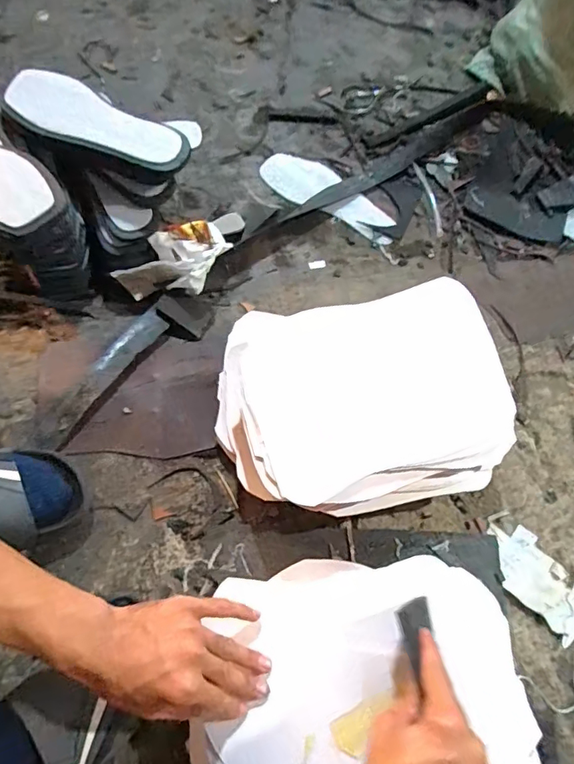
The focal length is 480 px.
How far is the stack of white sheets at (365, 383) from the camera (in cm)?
54.7
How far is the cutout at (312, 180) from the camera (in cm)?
77.9
